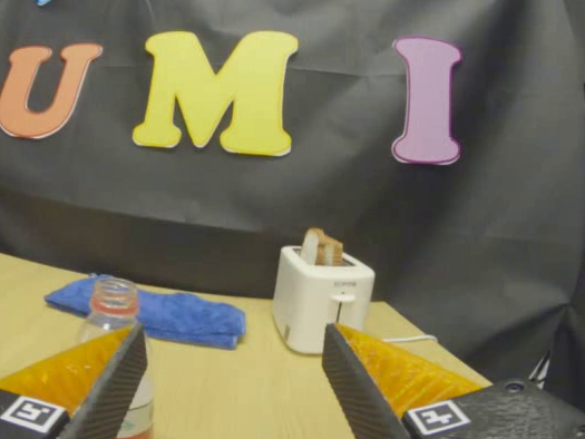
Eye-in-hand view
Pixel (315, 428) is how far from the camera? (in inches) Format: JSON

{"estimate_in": 13.7}

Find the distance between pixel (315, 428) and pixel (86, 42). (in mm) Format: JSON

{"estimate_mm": 1070}

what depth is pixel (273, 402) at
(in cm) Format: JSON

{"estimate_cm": 40.0}

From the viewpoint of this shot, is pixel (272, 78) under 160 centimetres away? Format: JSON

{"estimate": true}

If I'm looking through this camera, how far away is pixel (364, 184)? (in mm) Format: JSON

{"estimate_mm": 701}

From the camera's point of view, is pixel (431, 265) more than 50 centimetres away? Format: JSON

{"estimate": true}

